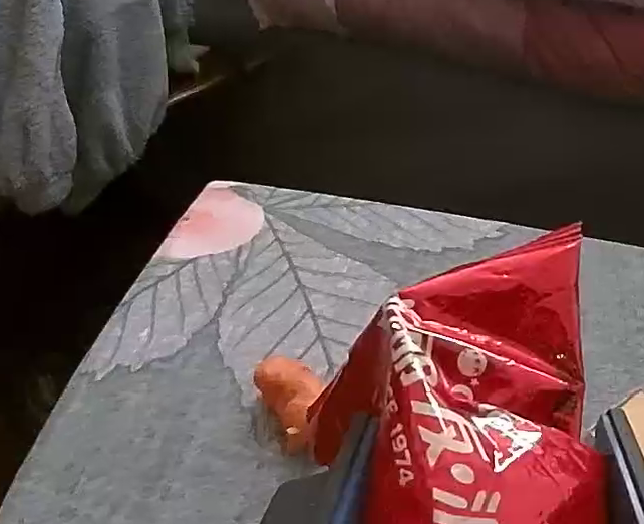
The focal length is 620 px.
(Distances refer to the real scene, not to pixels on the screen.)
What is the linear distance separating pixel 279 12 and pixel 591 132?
0.375 meters

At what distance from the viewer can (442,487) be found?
86mm

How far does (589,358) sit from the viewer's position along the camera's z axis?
0.266 metres

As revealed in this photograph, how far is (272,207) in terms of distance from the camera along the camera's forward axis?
366 millimetres

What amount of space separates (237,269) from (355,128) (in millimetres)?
392

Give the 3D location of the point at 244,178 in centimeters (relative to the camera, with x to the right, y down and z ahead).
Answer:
(-10.7, -11.0, 81.8)

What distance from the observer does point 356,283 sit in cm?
31.3

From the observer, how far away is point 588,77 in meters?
0.479

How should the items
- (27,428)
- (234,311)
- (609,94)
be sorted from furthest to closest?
(27,428) → (609,94) → (234,311)

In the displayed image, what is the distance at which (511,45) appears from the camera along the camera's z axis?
51.3 centimetres

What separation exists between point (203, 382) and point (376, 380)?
164 mm

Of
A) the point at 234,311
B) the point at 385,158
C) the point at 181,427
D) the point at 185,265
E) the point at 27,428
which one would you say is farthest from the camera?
the point at 27,428

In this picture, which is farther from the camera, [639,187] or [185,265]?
[639,187]

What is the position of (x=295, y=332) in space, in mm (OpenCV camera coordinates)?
(-13, 33, 287)

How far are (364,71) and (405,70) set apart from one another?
2.06 inches

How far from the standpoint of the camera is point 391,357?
0.357 feet

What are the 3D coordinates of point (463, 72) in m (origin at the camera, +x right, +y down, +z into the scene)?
(0.131, -0.183, 0.563)

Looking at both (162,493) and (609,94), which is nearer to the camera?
(162,493)

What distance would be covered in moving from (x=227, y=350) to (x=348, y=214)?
0.121 meters

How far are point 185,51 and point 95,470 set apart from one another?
0.555 metres

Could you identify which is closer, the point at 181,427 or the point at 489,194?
the point at 181,427

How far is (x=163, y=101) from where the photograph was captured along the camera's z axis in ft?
1.968

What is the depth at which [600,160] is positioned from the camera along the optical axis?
20.10 inches
